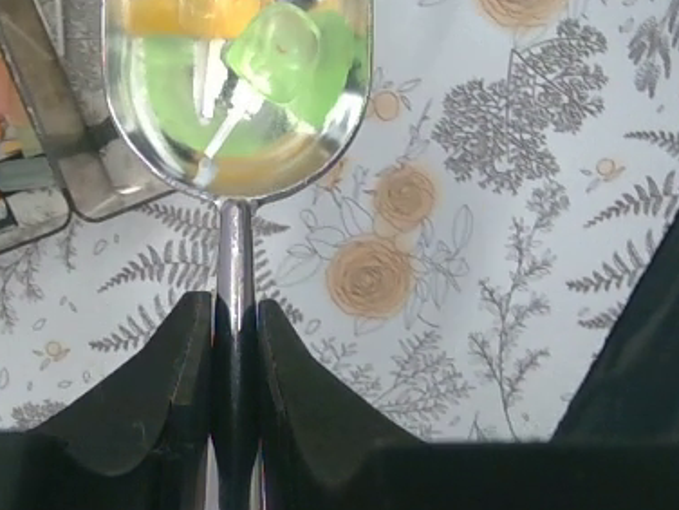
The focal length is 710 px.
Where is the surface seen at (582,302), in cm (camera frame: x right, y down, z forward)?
(11.2, 2.2, 35.0)

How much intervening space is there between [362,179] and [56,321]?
16.3cm

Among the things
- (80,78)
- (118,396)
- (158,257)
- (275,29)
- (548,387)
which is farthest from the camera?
(548,387)

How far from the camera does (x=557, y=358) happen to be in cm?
35.6

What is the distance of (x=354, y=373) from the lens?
35.1 cm

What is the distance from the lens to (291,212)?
0.33m

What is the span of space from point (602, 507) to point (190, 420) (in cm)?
6.6

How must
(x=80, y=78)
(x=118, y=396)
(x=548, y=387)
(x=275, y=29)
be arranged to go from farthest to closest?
(x=548, y=387), (x=80, y=78), (x=275, y=29), (x=118, y=396)

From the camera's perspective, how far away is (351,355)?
1.144 ft

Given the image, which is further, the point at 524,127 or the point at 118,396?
the point at 524,127

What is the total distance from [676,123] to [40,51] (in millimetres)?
284

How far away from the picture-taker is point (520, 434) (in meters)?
0.36

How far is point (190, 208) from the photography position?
1.072 ft

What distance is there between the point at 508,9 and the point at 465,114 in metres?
0.05

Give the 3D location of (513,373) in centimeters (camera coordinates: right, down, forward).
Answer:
(8.2, 5.6, 35.6)

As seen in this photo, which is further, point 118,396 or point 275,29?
point 275,29

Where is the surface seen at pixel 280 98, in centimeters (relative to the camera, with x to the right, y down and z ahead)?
(-1.2, -3.1, 14.0)

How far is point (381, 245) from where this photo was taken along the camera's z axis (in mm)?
337

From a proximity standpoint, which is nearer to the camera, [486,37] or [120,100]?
[120,100]

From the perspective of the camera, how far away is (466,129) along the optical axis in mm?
327

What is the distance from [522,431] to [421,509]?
34.9 centimetres

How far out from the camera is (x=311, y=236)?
0.33m

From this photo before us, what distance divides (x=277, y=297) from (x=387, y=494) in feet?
1.00
